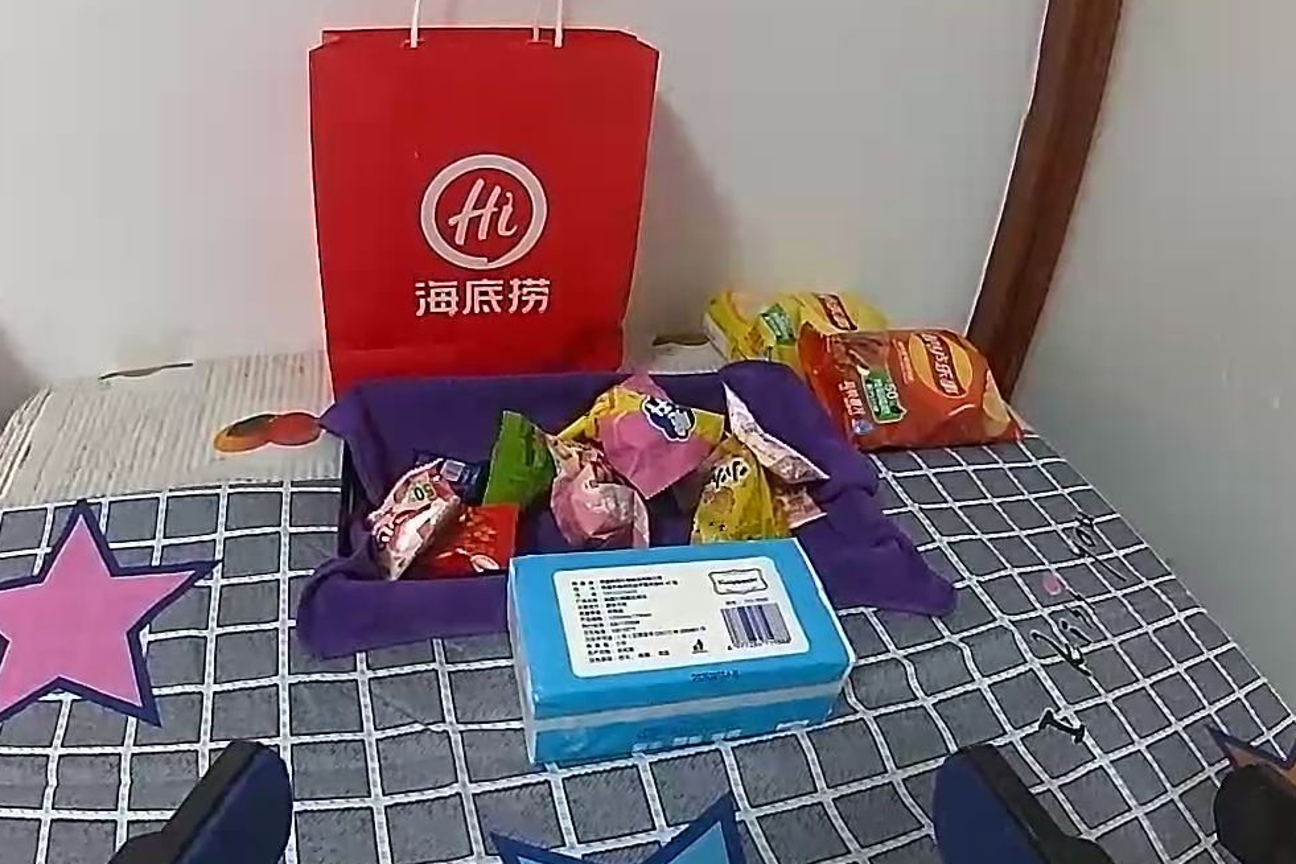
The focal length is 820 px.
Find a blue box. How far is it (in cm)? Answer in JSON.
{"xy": [644, 645], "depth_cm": 36.7}
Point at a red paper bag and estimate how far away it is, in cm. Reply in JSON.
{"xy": [476, 163], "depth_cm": 48.5}
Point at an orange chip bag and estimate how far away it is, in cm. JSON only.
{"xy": [893, 389], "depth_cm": 60.3}
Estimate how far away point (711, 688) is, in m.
0.365
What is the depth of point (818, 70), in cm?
61.9
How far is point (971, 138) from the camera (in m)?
0.697
